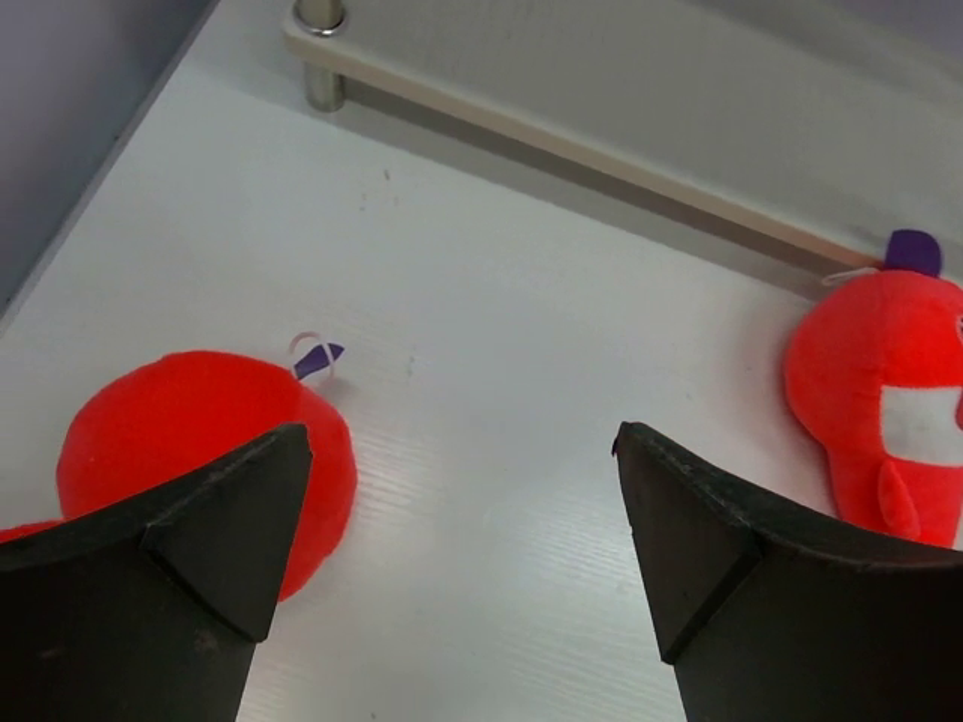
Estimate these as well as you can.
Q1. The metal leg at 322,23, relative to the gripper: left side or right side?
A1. left

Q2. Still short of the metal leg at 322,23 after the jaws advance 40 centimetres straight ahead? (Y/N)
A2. N

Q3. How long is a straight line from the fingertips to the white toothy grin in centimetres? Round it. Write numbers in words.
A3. twenty-nine centimetres

